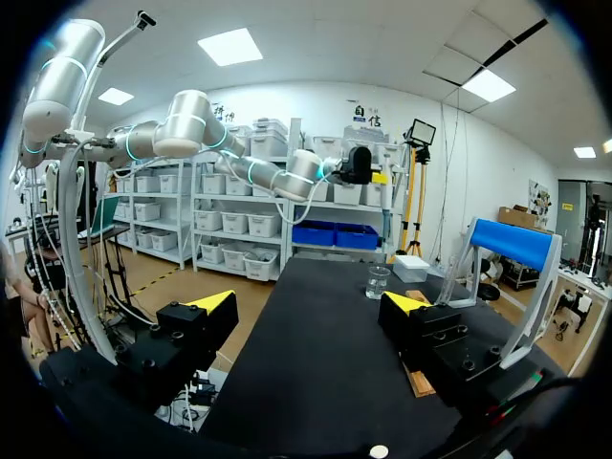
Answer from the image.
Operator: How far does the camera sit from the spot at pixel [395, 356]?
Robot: 11.8 inches or so.
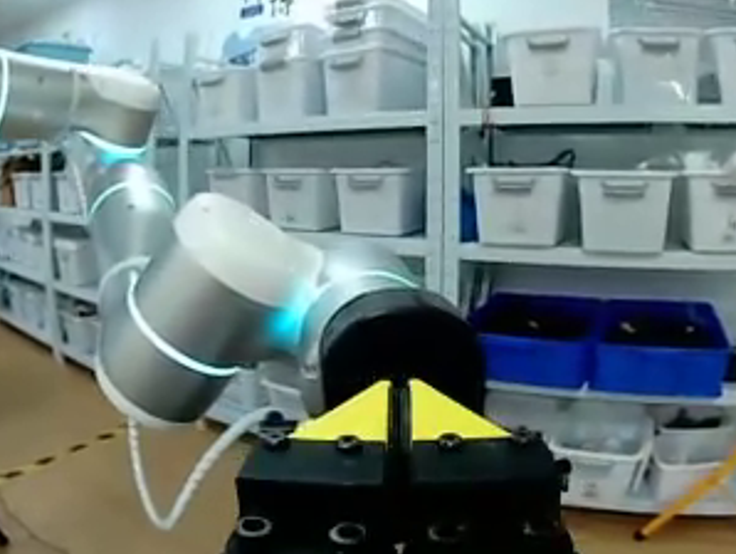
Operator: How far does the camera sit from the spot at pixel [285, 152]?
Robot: 95.1 inches or so.
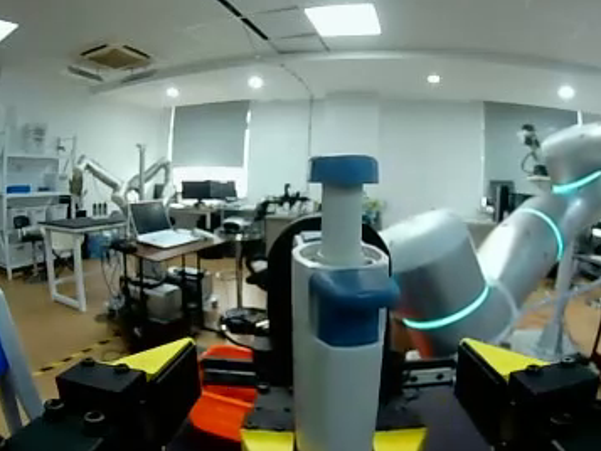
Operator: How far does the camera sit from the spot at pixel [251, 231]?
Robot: 104.2 inches or so.
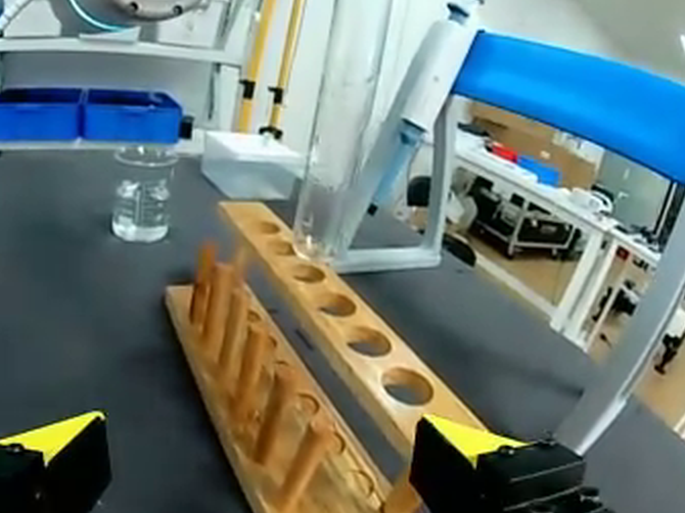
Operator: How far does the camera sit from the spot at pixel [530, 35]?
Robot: 133.4 inches or so.
